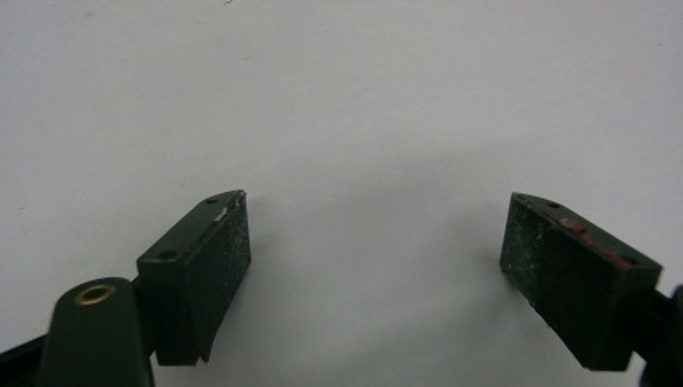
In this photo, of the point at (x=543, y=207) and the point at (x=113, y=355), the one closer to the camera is the point at (x=113, y=355).
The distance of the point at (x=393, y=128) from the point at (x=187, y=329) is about 0.098 m.
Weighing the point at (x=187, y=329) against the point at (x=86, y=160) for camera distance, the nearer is the point at (x=187, y=329).
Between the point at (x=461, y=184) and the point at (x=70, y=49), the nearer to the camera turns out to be the point at (x=461, y=184).
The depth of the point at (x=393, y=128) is 0.133 m.
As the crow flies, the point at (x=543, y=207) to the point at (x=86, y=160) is 0.148 m.
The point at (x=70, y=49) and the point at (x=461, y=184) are 0.177 m apart.
